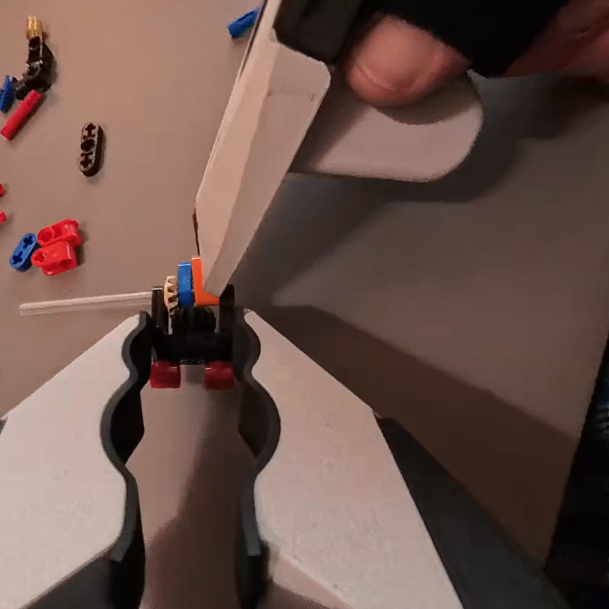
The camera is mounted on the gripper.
**Question:** Identify whichever of pixel x=349, y=229 and pixel x=226, y=327 lies farther from the camera.
**Answer:** pixel x=349, y=229

**Question:** Depth to pixel x=356, y=153, please. Use centimetres.
**Answer:** 13

**Question:** I'm trying to figure out if pixel x=503, y=17 or the grey axle at x=84, y=304 is closer to the camera. Which?
**Answer:** pixel x=503, y=17

**Question:** Compared with pixel x=5, y=384, is pixel x=359, y=173 closer to the camera? Yes or no?
**Answer:** Yes.

**Question:** Pixel x=226, y=327 from the table at x=372, y=355, distance? Use centimetres.
**Answer:** 4

**Question:** Estimate the camera's range to the table at x=372, y=355. Use centimetres.
**Answer:** 16

